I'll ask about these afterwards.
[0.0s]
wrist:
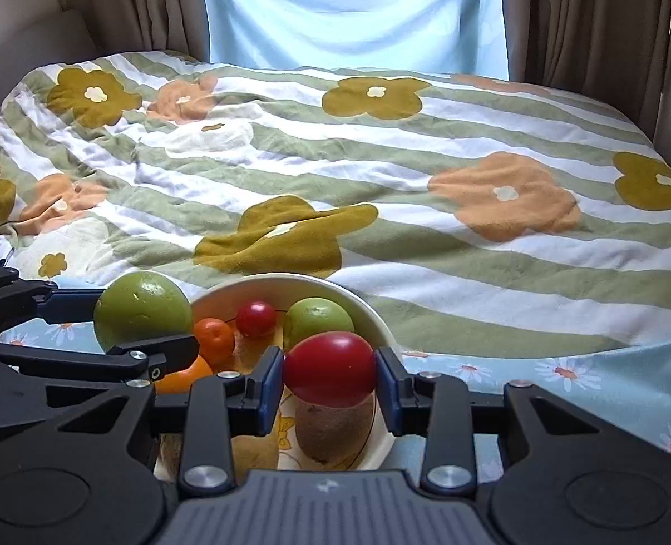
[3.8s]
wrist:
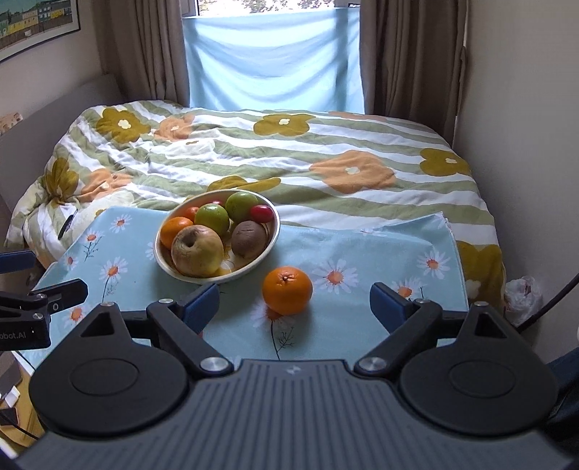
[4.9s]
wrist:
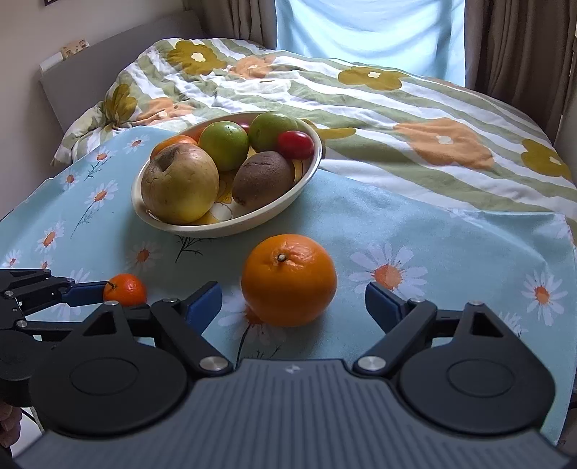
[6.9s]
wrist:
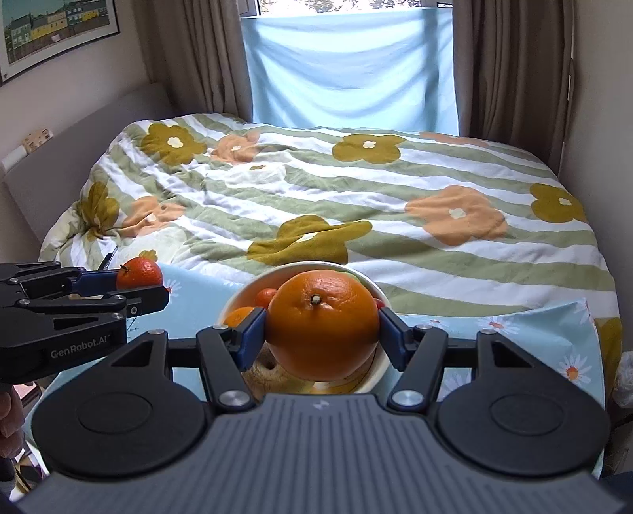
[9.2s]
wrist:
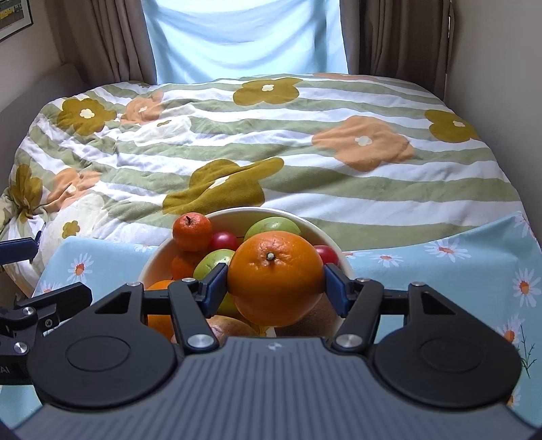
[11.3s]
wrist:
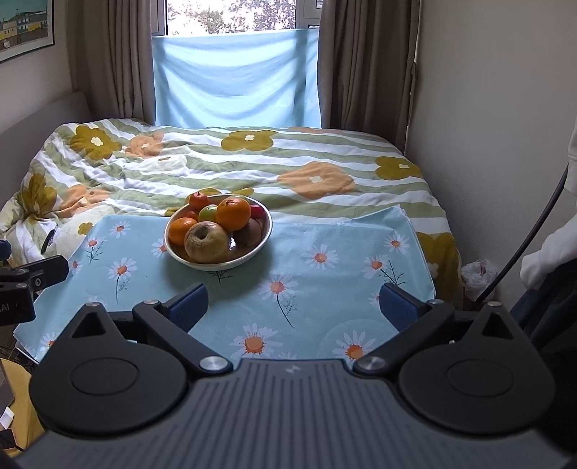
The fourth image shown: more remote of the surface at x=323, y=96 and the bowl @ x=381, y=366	the surface at x=323, y=96
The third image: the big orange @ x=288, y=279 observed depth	0.15 metres
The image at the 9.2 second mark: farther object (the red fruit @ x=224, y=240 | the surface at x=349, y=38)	the surface at x=349, y=38
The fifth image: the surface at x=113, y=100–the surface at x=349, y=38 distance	1.26 metres
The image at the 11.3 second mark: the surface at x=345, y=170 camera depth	1.07 metres
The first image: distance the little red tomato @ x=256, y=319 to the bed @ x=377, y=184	0.51 metres
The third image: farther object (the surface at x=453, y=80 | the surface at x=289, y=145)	the surface at x=453, y=80
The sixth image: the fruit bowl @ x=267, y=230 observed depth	0.46 metres
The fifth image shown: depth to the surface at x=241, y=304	0.12 metres
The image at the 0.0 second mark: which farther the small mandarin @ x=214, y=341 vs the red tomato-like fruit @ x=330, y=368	the small mandarin
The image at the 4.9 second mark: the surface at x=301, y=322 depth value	0.16 metres
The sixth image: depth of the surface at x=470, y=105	0.81 metres
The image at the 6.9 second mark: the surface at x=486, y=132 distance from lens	1.16 metres
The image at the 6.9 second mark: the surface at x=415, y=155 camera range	0.98 metres
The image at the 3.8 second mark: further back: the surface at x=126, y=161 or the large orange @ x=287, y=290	the surface at x=126, y=161
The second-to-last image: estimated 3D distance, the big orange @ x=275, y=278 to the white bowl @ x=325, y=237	0.12 metres
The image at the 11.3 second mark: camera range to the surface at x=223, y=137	1.29 metres
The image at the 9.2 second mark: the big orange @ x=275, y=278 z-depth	0.12 metres
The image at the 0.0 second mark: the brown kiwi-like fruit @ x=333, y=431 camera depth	0.24 metres
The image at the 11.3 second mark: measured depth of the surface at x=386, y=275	0.43 metres
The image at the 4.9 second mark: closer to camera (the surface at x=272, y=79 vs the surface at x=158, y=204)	the surface at x=158, y=204
